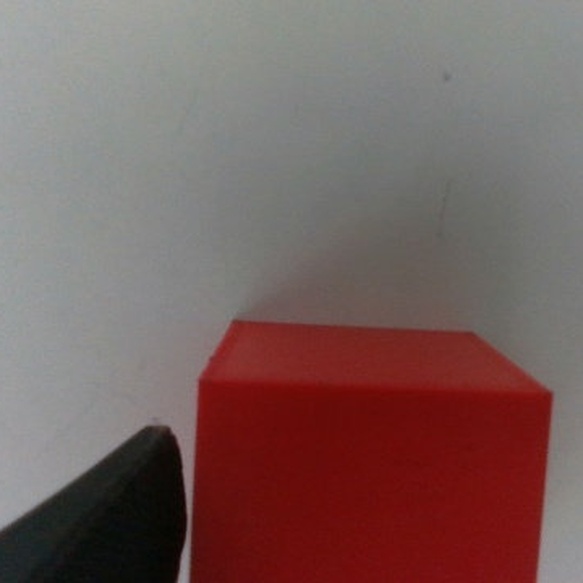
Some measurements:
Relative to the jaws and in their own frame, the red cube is 6mm to the left, 16mm up and 15mm back.
